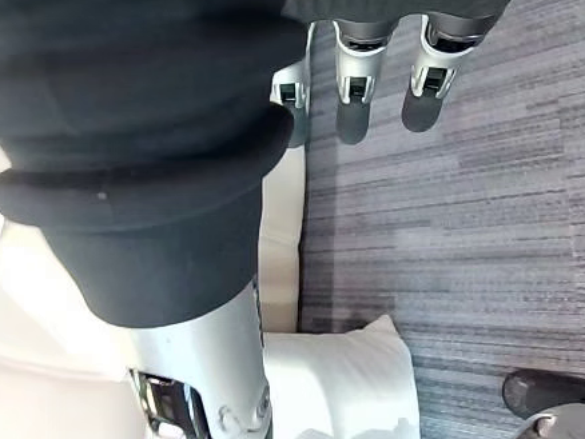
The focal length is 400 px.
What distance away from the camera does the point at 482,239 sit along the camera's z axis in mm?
574

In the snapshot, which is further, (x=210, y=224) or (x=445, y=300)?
(x=445, y=300)

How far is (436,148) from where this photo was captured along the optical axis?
0.639m

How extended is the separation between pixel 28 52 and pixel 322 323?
66.9 cm

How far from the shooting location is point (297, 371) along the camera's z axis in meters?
0.473

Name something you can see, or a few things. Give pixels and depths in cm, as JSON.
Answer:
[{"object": "white cushion", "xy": [337, 431], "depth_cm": 46.8}]

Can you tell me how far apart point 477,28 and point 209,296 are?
108 mm

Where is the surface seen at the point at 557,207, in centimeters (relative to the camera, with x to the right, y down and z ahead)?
(34.8, -1.6, 53.2)

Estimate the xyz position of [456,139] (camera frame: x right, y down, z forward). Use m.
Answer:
(0.253, -0.124, 0.624)

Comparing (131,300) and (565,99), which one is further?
(565,99)

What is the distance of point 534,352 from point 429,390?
0.474 feet

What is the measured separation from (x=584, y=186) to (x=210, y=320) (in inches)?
23.71

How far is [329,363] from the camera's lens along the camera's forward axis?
1.688 ft

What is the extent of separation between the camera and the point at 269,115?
0.210ft

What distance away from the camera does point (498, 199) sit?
0.573m

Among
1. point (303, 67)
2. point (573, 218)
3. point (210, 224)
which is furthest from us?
point (573, 218)

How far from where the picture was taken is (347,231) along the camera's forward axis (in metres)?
0.693

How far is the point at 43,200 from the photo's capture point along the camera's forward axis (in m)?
0.052
